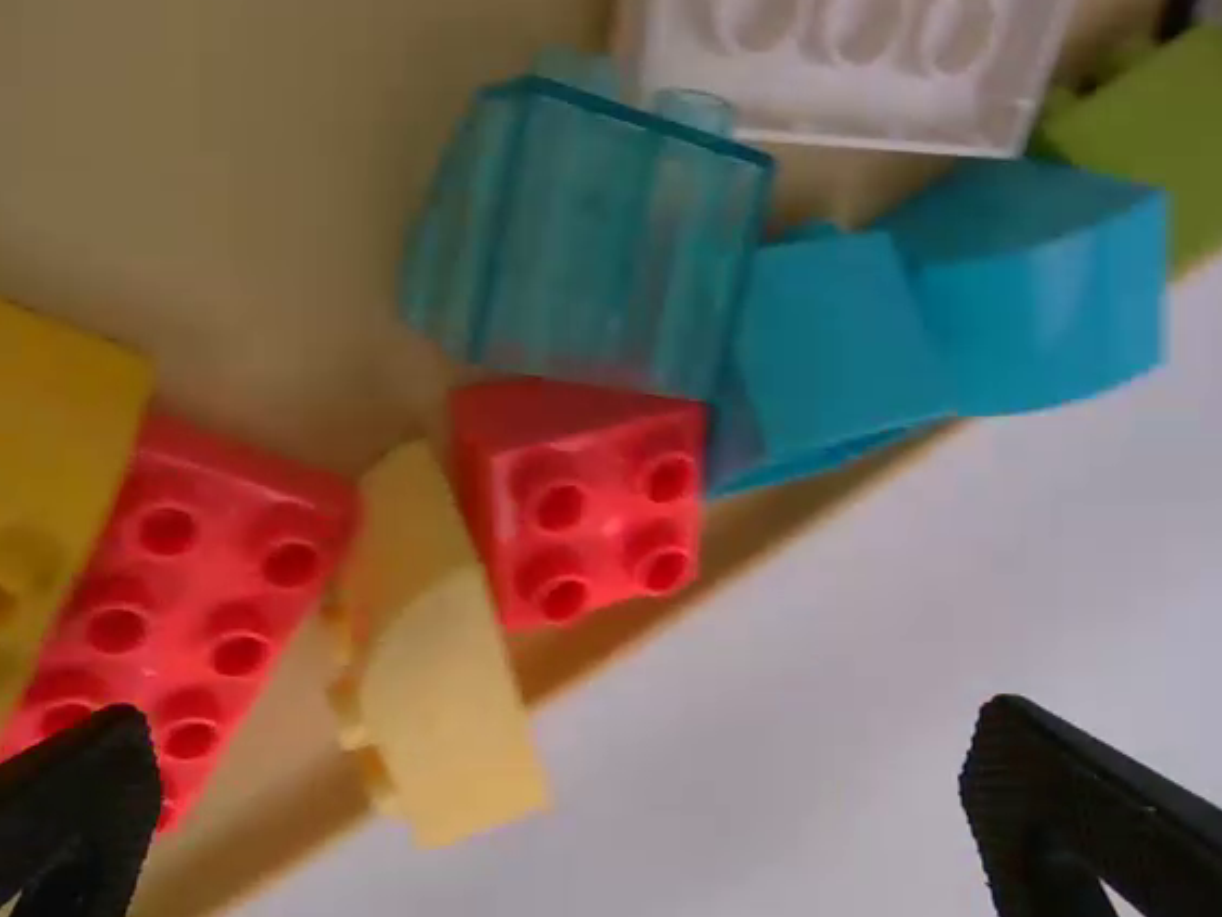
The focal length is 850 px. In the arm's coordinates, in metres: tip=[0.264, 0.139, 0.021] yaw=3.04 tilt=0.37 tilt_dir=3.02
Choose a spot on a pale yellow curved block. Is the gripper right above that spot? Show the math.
Pale yellow curved block: pixel (445, 694)
Where the gripper would land: (506, 636)
Offset right in the image: about -0.009 m
Offset up in the image: about -0.008 m
Image right, in the arm's axes = (cos(yaw), sin(yaw)) = (cos(3.04), sin(3.04)) = (-0.995, 0.101)
Image up, in the arm's axes = (-sin(yaw), cos(yaw)) = (-0.101, -0.995)
Move = offset right * image right + offset up * image up = -0.009 * (-0.995, 0.101) + (-0.008) * (-0.101, -0.995) = (0.010, 0.007) m
Target = tip + move = (0.264, 0.139) + (0.010, 0.007) = (0.274, 0.146) m
Distance to move = sqrt(0.010^2 + 0.007^2) = 0.012 m
Lined up (within 0.02 m)? 0.012 < 0.02, so yes
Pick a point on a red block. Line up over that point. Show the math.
Red block: pixel (586, 501)
Where the gripper would land: (506, 636)
Offset right in the image: about 0.015 m
Offset up in the image: about 0.013 m
Image right, in the arm's axes = (cos(yaw), sin(yaw)) = (cos(3.04), sin(3.04)) = (-0.995, 0.101)
Image up, in the arm's axes = (-sin(yaw), cos(yaw)) = (-0.101, -0.995)
Move = offset right * image right + offset up * image up = 0.015 * (-0.995, 0.101) + 0.013 * (-0.101, -0.995) = (-0.016, -0.011) m
Target = tip + move = (0.264, 0.139) + (-0.016, -0.011) = (0.248, 0.128) m
Distance to move = sqrt((-0.016)^2 + (-0.011)^2) = 0.019 m
Lined up already (within 0.02 m)? 0.019 < 0.02, so yes
